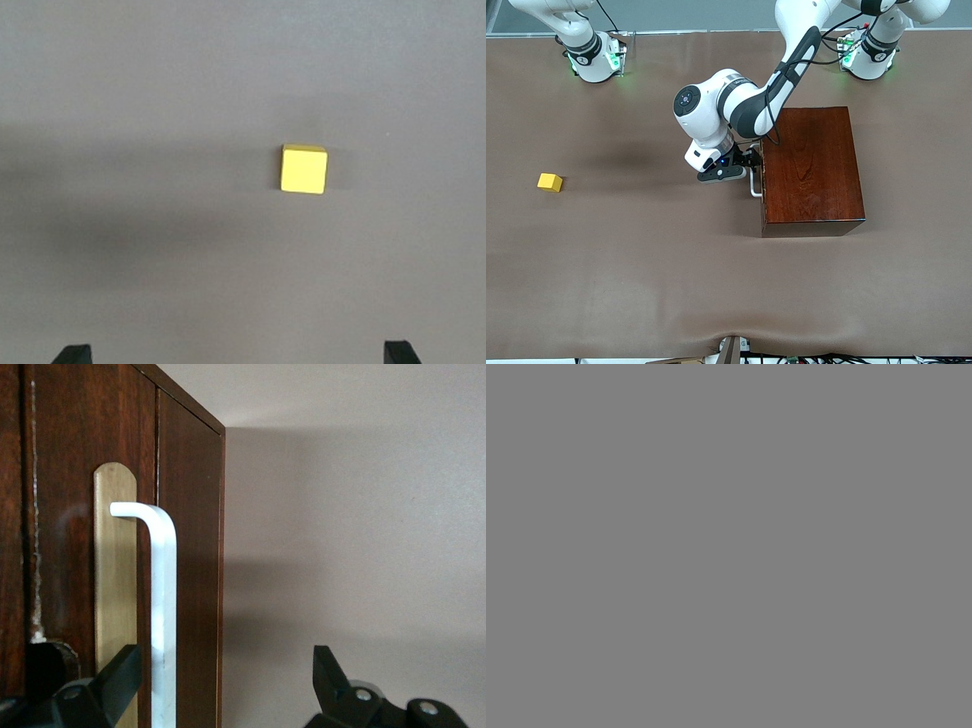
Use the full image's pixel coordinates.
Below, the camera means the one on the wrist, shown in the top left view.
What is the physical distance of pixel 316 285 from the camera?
65.0 centimetres

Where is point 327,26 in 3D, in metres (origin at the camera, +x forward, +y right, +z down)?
(0.576, 0.099, -0.185)

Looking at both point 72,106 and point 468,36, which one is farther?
point 72,106

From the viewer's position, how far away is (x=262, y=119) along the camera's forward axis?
1.988 ft

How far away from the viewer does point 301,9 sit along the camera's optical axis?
0.574 m

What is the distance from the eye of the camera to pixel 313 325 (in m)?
0.663

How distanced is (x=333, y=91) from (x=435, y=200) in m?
0.191

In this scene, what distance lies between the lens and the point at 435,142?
598mm

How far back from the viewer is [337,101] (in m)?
0.595

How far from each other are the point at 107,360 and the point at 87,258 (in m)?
0.150

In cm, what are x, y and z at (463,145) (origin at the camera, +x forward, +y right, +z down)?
(59.6, 27.3, -4.6)

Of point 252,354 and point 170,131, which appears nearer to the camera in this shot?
point 170,131

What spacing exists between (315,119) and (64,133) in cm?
31.0

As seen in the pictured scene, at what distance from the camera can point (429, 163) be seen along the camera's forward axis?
60.4cm

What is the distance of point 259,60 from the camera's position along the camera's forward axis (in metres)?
0.591

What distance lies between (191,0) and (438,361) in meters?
0.571

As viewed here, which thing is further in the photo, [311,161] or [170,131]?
[170,131]
